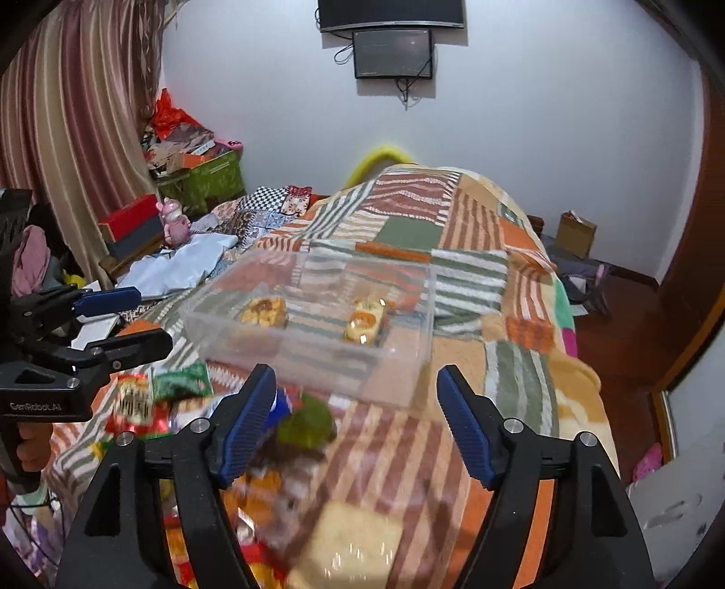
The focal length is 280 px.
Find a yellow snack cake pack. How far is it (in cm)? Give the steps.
Pixel: (264, 311)
Opposite edges: (240, 312), (287, 312)
Size in the image = 287 - 240 = 47 px
True size ≈ 5.9 cm
Distance = focal length · true size / size in the image = 280 · 5.9 / 47 = 35.1 cm
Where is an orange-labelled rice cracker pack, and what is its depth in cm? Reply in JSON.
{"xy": [365, 323], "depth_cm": 31.6}
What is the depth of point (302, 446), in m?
0.220
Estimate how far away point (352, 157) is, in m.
1.479
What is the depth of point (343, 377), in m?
0.248
